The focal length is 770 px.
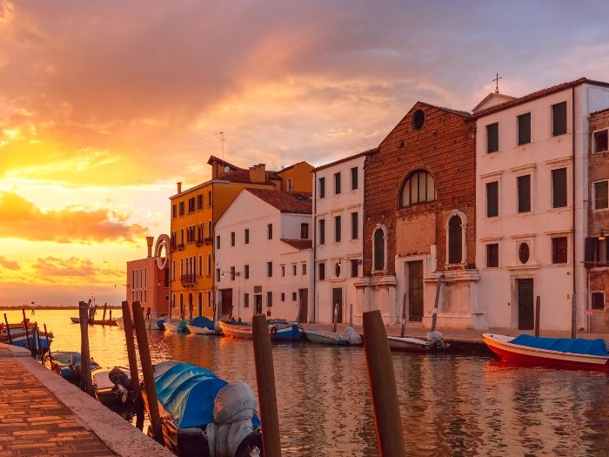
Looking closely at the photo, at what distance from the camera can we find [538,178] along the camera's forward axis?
31487mm

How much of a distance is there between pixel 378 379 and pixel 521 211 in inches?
1153

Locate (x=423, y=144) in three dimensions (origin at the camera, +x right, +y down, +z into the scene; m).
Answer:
(5.73, -4.09, 37.84)

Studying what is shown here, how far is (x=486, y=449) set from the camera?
11172mm

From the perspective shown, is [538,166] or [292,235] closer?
[538,166]

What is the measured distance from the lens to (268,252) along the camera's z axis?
4962cm

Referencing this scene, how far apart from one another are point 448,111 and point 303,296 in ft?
51.1

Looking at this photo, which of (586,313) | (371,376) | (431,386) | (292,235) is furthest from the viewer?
(292,235)

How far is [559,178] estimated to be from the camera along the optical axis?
1212 inches

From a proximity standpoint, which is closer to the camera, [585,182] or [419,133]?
[585,182]

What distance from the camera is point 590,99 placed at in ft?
98.4

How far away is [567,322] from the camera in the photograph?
97.4ft

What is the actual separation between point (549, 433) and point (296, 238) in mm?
37138

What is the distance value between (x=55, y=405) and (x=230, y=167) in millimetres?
52454

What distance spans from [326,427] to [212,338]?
3124cm

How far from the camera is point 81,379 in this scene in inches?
724

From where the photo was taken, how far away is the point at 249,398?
10.0m

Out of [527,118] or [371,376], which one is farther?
[527,118]

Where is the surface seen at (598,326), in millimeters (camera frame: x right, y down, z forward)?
(10783, 3618, 28952)

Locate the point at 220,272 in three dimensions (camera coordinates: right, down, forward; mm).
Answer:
(-6116, 3161, 55530)

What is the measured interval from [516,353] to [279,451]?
19.4m

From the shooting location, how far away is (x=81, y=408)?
330 inches

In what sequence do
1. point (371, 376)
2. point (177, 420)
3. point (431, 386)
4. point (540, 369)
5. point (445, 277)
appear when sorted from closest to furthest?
point (371, 376) < point (177, 420) < point (431, 386) < point (540, 369) < point (445, 277)
